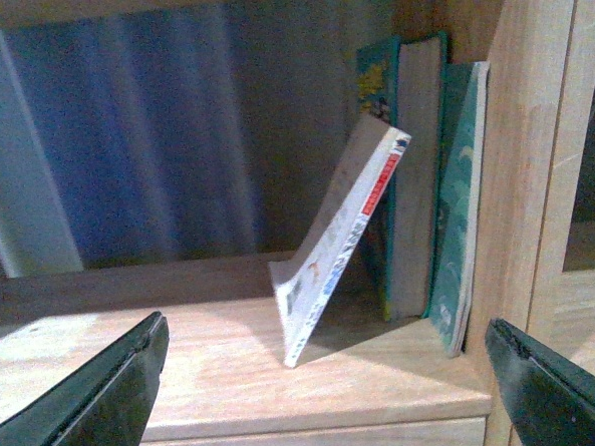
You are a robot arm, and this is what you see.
Prompt: What's the left-right separation from the fingertips to the teal book at (x=466, y=80)?
Response: Right 4.2in

Prompt: Please say distance from gripper finger tip until the white book at (x=305, y=280).
Response: 10.5in

Prompt: how much further does the gripper need to advance to be level with the teal book at (x=466, y=80)
Response: 8.0in

